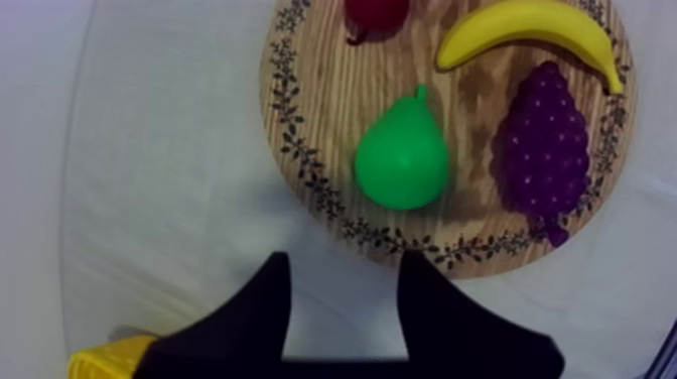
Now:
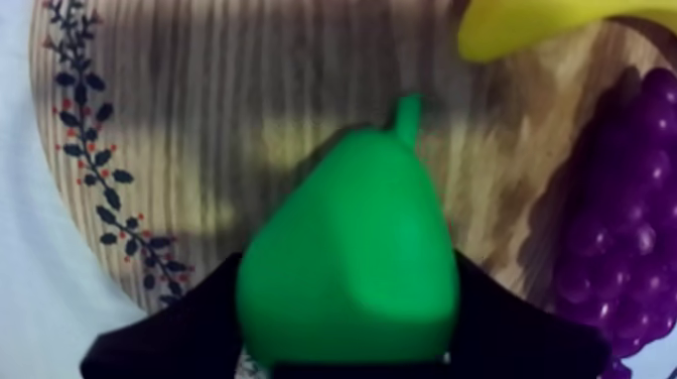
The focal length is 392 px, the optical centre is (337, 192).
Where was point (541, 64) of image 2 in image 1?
[483, 71]
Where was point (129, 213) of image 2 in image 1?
[299, 136]
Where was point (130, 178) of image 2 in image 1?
[302, 120]
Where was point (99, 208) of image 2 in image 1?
[284, 133]
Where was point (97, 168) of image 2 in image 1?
[287, 115]
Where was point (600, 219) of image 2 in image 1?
[514, 130]
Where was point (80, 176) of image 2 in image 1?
[277, 118]
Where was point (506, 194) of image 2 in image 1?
[475, 135]
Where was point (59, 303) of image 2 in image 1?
[237, 202]
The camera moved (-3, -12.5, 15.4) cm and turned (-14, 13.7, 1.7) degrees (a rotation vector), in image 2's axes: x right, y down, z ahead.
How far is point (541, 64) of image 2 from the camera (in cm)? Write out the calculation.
Same point in image 1: (483, 71)
Lens distortion: too large to triangulate
Depth by eye ≈ 12.7 cm
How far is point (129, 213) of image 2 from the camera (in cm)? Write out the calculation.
Same point in image 1: (299, 136)
Lens distortion: too large to triangulate
Depth by eye ≈ 12.6 cm
